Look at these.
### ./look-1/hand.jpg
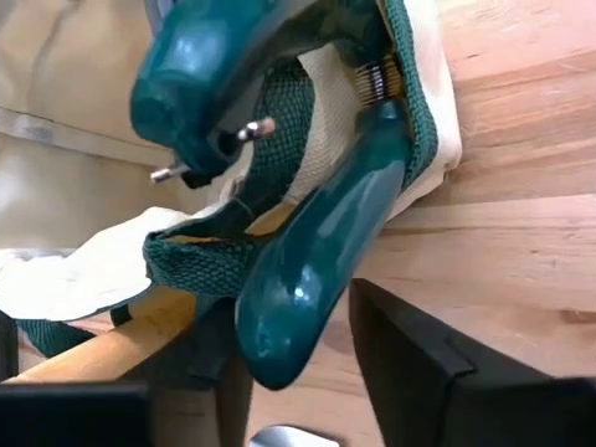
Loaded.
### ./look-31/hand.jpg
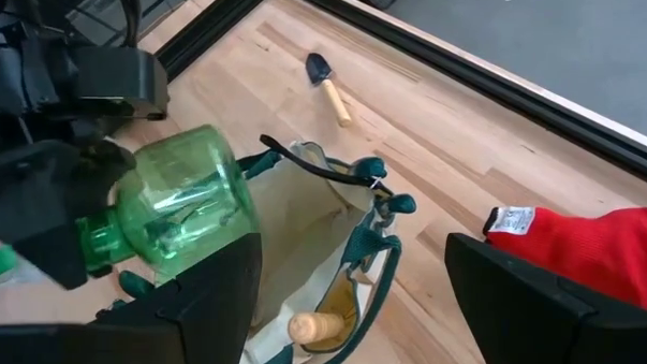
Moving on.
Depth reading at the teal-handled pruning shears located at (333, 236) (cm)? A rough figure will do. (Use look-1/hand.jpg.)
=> Around 7cm.
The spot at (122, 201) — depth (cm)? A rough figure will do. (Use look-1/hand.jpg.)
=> It's roughly 23cm from the lens.
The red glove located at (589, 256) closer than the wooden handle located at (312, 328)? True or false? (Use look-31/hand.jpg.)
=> false
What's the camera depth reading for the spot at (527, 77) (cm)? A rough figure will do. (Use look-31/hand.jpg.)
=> About 134cm.
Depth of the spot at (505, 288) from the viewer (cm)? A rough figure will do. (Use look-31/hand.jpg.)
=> 8cm.
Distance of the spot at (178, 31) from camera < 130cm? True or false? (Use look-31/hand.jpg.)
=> true
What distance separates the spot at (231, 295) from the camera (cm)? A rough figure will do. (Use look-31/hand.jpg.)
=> About 8cm.
